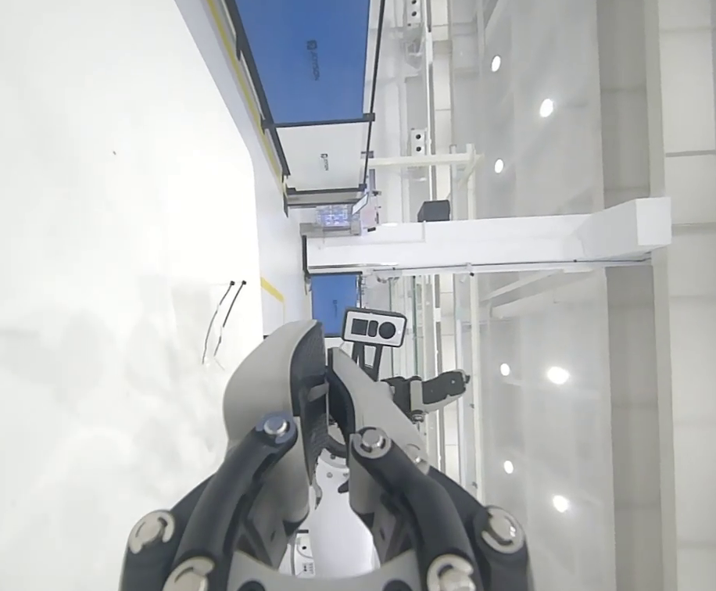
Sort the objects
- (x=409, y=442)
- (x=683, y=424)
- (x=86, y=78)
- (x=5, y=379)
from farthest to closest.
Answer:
(x=683, y=424)
(x=86, y=78)
(x=5, y=379)
(x=409, y=442)

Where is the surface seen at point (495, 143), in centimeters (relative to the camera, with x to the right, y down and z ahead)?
(137.0, -151.0, 401.9)

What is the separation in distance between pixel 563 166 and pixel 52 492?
3.534 m

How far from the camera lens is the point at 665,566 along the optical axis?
2178mm

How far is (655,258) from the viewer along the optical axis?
2.336m

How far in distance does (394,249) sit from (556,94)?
1713 mm

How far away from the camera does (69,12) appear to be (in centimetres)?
22.1

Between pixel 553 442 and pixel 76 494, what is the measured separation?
3744 millimetres

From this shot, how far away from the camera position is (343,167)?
296.1 cm

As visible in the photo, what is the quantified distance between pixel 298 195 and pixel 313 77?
150.1 cm

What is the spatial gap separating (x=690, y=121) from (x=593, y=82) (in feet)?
2.514

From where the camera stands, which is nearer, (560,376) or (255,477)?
(255,477)

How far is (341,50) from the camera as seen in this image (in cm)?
185.6

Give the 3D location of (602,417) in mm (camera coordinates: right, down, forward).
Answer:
(1769, 876, 2726)

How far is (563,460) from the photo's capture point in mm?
3088

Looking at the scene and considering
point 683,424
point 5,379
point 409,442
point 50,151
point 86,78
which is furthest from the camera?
point 683,424

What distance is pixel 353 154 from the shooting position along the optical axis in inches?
109.56

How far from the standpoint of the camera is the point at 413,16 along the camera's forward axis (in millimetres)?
4169

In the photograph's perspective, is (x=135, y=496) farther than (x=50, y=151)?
Yes

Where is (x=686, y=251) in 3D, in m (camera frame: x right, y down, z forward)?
(1.849, -0.250, 2.221)

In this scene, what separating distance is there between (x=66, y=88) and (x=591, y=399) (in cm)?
337.1

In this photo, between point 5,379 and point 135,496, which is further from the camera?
point 135,496

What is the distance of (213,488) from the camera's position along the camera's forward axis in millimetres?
70
